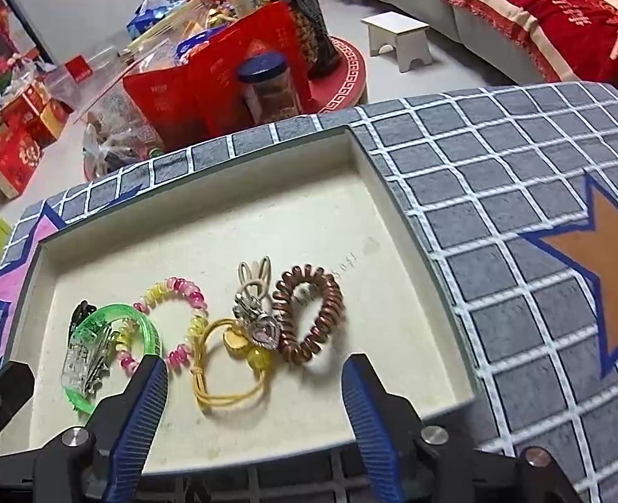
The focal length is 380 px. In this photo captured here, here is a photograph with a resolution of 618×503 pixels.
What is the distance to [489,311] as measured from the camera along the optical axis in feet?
0.644

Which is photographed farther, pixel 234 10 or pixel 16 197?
pixel 16 197

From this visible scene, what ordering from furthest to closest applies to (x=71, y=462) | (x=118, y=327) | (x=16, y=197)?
(x=16, y=197) > (x=118, y=327) > (x=71, y=462)

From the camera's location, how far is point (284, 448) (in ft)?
0.560

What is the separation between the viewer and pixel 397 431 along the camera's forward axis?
79 millimetres

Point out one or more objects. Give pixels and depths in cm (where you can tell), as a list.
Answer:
- heart charm [263, 331]: 20.0 cm
- brown coil [312, 322]
- pink-and-yellow coil [175, 322]: 23.1 cm
- yellow hair tie [227, 383]
- grey checked cloth [538, 341]: 17.8 cm

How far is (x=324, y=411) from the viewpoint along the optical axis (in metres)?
0.180

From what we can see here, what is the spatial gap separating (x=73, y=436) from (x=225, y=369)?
142mm

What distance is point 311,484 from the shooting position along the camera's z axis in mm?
159

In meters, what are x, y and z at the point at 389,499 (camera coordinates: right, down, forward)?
(0.019, 0.052, 0.066)

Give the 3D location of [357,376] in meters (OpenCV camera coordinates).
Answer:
(0.015, 0.035, 0.103)

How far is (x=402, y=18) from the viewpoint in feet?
4.612

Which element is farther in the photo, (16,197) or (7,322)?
(16,197)

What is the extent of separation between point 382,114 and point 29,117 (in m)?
2.467

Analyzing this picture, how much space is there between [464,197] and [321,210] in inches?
4.11

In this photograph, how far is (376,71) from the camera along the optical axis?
1.488m

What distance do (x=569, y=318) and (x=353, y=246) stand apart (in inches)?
5.76

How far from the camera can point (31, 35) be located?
9.883 ft
